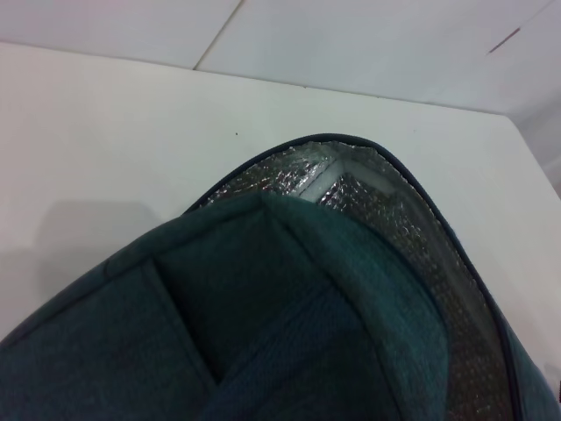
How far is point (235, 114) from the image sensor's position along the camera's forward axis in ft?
1.543

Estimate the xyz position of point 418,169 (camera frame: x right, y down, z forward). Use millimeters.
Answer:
(166, -50, 618)

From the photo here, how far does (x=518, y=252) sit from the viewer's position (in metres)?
0.665

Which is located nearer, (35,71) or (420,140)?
(35,71)

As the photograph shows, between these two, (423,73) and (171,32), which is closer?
(171,32)

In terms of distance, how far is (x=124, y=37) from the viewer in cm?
40.0

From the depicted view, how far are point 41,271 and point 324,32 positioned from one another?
0.319 metres

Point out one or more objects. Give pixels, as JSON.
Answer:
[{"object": "bag", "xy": [289, 325]}]

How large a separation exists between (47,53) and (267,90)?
0.205 meters

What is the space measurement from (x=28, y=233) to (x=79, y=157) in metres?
0.068

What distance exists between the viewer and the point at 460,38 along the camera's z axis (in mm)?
580

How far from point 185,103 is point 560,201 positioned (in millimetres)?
661

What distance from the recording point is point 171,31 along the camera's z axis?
412 mm

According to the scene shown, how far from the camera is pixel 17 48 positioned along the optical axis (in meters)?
0.368

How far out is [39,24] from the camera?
0.361m

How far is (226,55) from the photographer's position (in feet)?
1.522

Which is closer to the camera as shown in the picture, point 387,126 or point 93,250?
point 93,250

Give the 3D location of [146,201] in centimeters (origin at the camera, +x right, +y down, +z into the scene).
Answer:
(-8.8, -0.8, 36.8)
